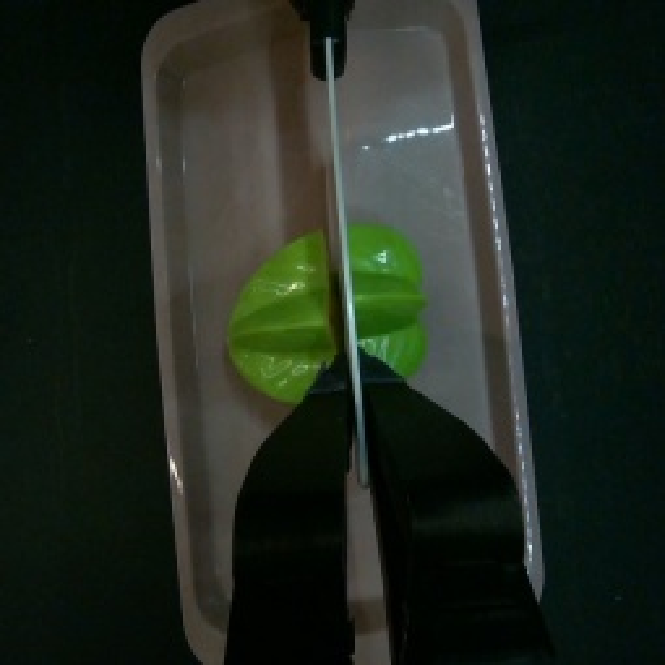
### More than 8 centimetres between the camera and pixel (395, 194)? (Y/N)
Y

### How far back from the lens is pixel (572, 449)? Roughly is fine.
17 centimetres

### what depth is pixel (24, 251) at
Roughly is fine.
19 centimetres

### What's the length of the vector from pixel (329, 465) to pixel (395, 194)? Roughly is fine.
12 centimetres

### What is the distance between the camera and pixel (329, 465)? Roughly is fine.
8 centimetres

### Compute the depth of pixel (69, 462) in camera coordinates. Roughly is fine.
18 centimetres

### Distance of pixel (616, 22) from the lens? Roughly is fine.
18 centimetres

### Range to pixel (58, 241)? Roughly is fine.
19 centimetres

